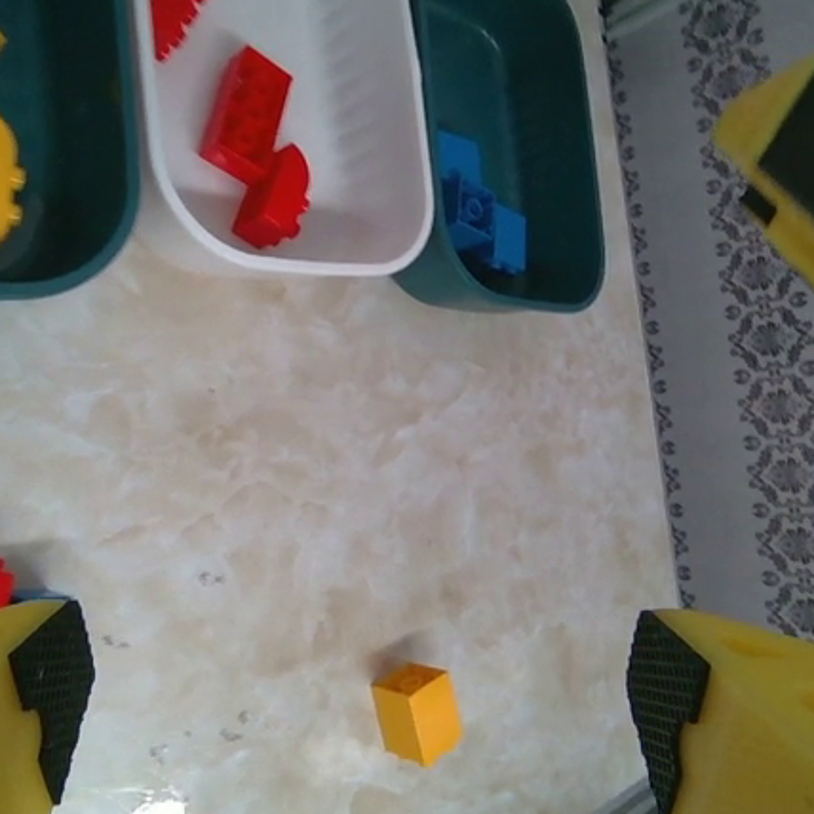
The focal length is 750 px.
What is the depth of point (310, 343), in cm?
42.3
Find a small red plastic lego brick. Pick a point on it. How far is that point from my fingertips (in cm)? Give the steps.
Where the fingertips would meet: pixel (360, 642), depth ≈ 9.4 cm
Small red plastic lego brick: pixel (246, 116), depth ≈ 38.6 cm
Forward = object depth − fingertip depth = 38.6 − 9.4 = 29.2 cm
Right of the fingertips ≈ -5.7 cm
Down from the fingertips ≈ -16.5 cm
Distance = √(forward² + right² + down²) = √(29.2² + (-5.7)² + (-16.5)²) = 34.0 cm
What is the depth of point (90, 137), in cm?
31.5
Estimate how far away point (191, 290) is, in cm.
38.0
